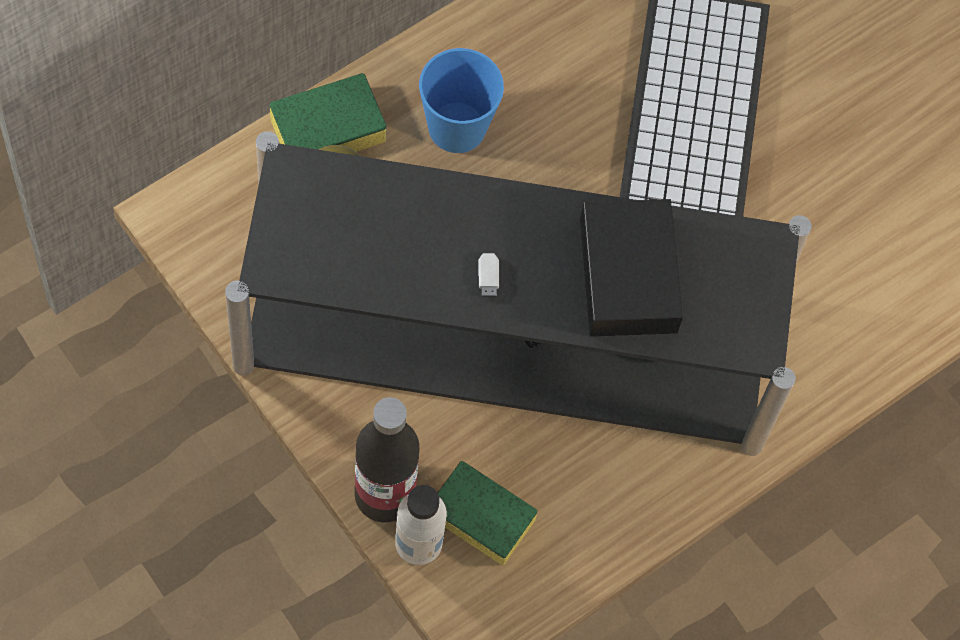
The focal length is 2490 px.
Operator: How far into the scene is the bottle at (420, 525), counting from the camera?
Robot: The depth of the bottle at (420, 525) is 2.34 m.
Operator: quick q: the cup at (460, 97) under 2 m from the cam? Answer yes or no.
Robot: no
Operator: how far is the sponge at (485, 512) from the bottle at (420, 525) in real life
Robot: The real-world distance between the bottle at (420, 525) and the sponge at (485, 512) is approximately 0.11 m.
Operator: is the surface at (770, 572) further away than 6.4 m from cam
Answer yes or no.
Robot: no
